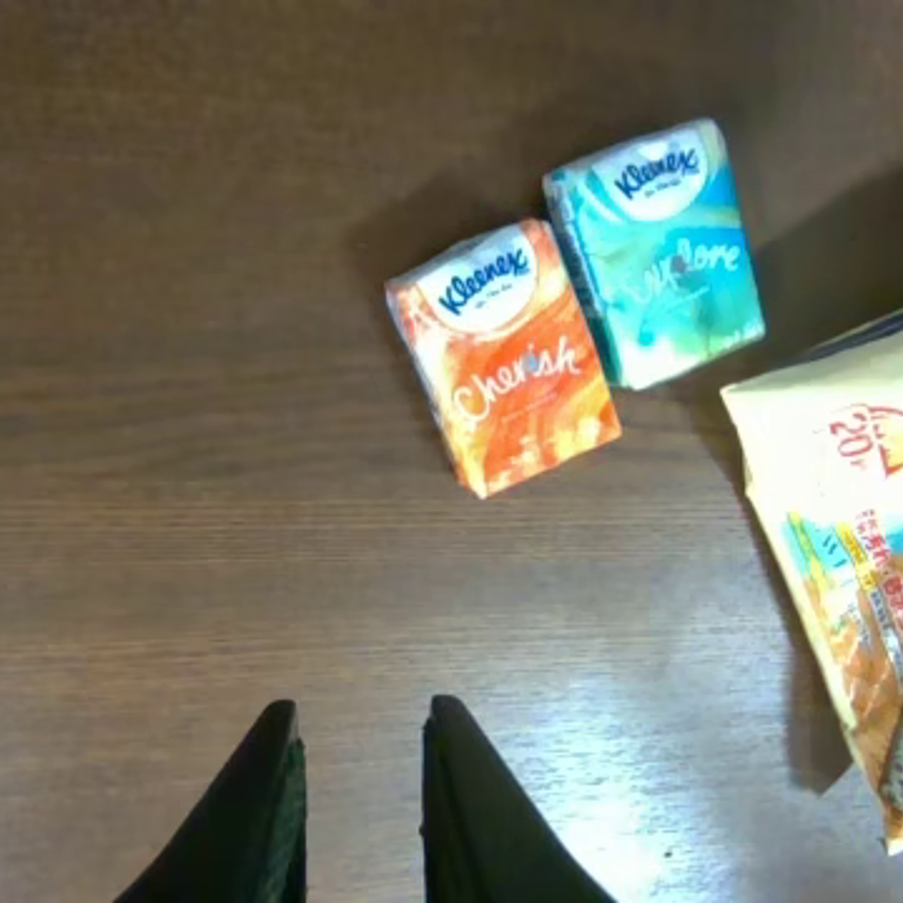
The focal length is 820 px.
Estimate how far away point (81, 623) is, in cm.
26.7
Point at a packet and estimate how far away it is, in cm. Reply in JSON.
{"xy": [487, 317], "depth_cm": 25.1}
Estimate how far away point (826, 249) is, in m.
0.300
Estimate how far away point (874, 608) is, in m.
0.305
